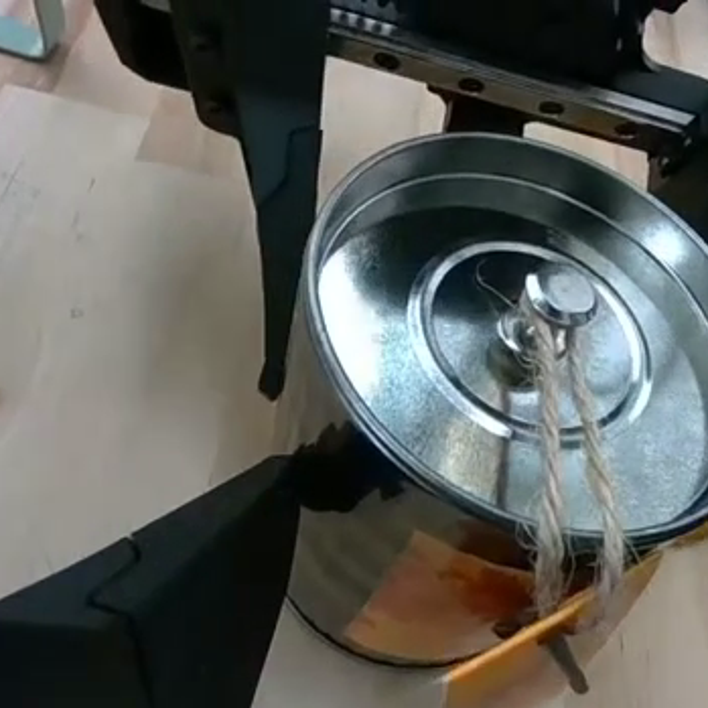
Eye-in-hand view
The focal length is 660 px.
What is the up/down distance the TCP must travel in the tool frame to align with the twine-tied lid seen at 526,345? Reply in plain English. Move 0.9 in up.
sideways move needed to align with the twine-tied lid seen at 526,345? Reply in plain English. From here, 0.1 in right.
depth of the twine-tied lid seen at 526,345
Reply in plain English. It's 4.2 in away.
